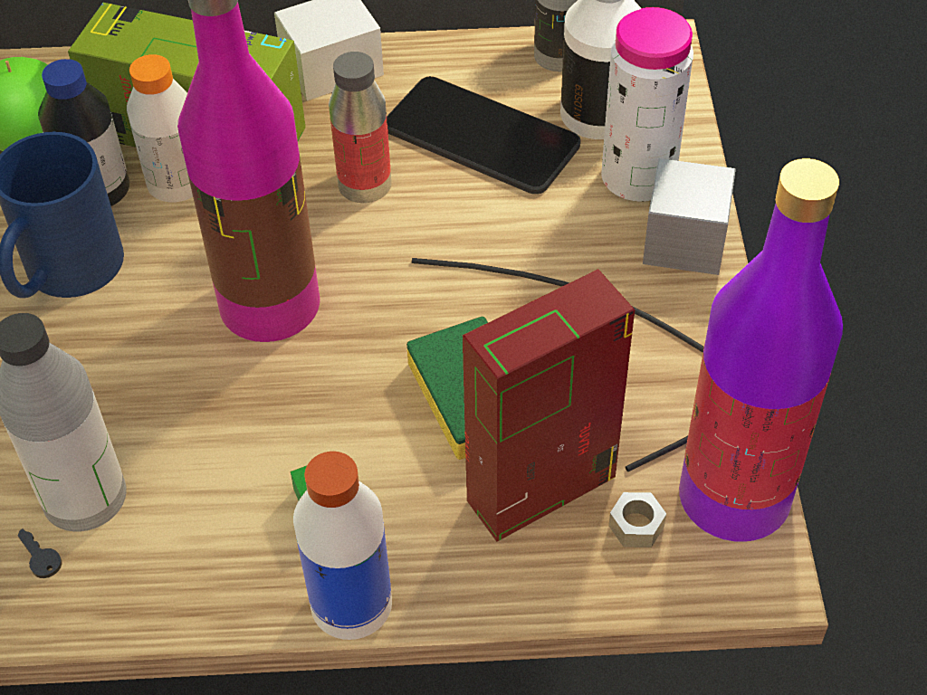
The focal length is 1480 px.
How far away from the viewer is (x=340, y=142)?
1.133 m

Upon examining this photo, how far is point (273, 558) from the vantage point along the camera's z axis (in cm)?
97.9

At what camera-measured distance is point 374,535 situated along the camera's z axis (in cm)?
86.5

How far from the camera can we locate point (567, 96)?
1.204 m

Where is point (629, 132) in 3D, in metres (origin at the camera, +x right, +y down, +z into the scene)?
(0.125, -0.162, 1.113)

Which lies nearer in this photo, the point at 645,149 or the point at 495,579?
the point at 495,579

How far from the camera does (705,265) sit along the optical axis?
3.671 feet

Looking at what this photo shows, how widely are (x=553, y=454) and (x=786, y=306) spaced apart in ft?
0.645

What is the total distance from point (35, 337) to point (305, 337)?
262 mm

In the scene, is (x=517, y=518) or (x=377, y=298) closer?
(x=517, y=518)

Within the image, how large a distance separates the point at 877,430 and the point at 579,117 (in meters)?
1.078

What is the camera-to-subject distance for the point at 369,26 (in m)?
1.231

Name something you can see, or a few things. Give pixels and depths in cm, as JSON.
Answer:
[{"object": "box", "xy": [328, 39], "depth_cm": 122.2}, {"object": "key", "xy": [40, 556], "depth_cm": 97.8}]

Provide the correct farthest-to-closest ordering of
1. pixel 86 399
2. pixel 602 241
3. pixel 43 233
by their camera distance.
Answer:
pixel 602 241, pixel 43 233, pixel 86 399

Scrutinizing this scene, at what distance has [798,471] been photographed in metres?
0.939

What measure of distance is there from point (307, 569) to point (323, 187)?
0.399 m

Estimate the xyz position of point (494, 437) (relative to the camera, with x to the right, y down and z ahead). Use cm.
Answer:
(1.9, 5.4, 89.1)

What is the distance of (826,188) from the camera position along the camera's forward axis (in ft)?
2.505
